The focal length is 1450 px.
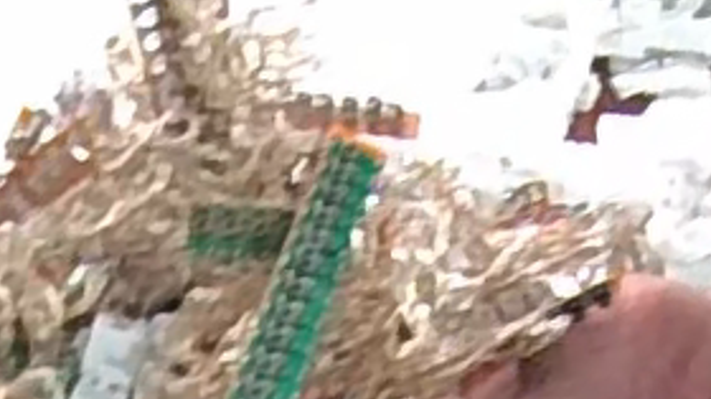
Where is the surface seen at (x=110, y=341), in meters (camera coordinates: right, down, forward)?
(-0.090, 0.052, 0.536)

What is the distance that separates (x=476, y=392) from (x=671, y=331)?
0.267ft

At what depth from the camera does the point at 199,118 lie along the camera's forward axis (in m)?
0.577

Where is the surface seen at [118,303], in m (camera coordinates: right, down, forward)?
(-0.091, 0.040, 0.557)

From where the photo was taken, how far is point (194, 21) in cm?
57.6

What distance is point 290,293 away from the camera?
469 millimetres

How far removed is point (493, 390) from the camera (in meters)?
0.497

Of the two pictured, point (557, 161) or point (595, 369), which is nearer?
point (595, 369)

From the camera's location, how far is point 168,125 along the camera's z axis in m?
0.569

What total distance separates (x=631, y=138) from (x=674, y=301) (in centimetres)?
19.1

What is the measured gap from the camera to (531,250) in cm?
50.4

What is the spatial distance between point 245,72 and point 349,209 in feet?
0.369

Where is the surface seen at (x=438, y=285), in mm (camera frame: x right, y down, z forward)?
(27, 28, 473)

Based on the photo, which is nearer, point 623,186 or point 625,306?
point 625,306

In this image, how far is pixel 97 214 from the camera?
544 mm

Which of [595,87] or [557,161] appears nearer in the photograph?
[557,161]

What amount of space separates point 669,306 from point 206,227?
16.8 cm

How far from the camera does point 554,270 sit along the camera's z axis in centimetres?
50.6

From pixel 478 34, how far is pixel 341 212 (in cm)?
31.7

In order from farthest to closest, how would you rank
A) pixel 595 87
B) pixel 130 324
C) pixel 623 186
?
1. pixel 595 87
2. pixel 623 186
3. pixel 130 324

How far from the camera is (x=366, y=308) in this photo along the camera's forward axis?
1.588ft

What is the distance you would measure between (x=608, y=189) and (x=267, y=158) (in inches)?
7.27

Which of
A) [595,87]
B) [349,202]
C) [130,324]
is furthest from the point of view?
[595,87]
